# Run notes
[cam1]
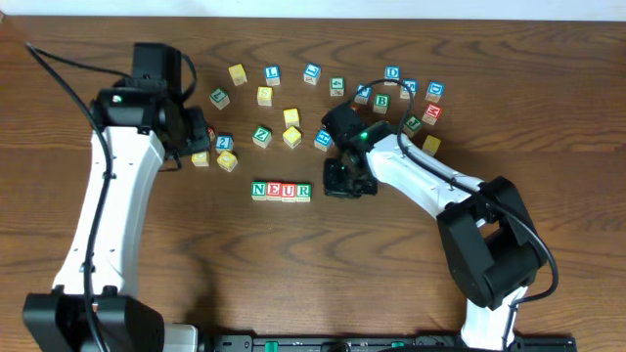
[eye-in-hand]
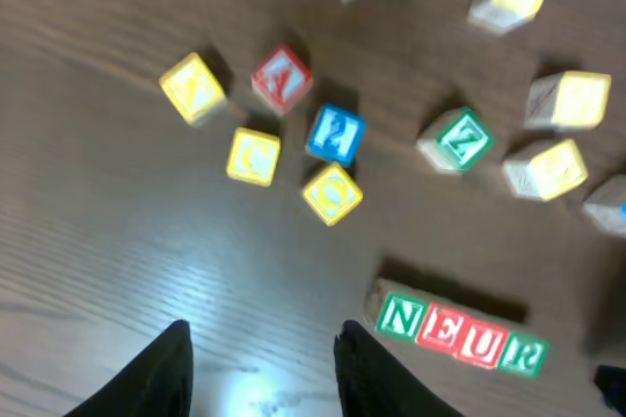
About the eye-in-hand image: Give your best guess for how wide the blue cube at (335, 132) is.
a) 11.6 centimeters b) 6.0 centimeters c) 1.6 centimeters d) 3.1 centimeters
d
